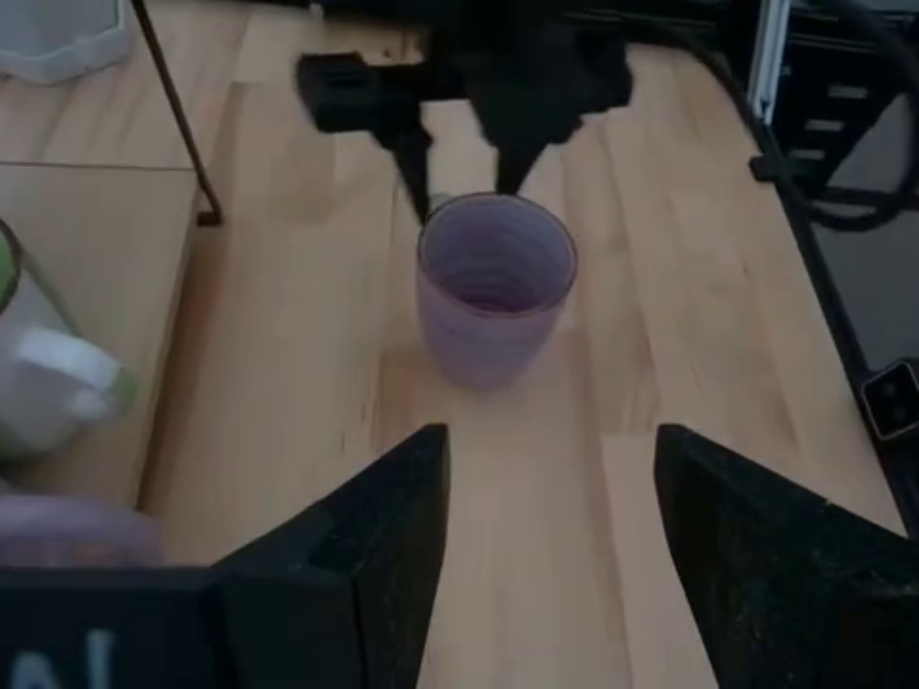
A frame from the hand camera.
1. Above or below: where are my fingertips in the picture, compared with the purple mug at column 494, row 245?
below
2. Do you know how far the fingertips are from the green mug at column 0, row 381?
23.7cm
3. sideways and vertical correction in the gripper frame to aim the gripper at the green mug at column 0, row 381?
left: 20.2cm; down: 3.5cm
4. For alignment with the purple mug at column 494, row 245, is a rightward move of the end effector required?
nope
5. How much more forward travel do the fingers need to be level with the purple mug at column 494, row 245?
28.5cm
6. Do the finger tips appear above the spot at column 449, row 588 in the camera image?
yep
